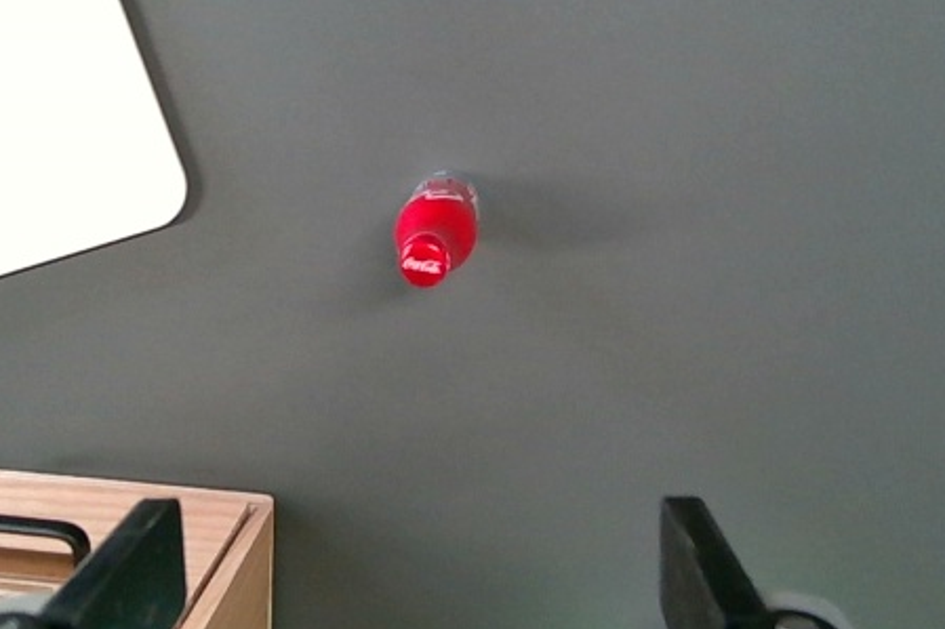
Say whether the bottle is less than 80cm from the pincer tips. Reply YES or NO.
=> YES.
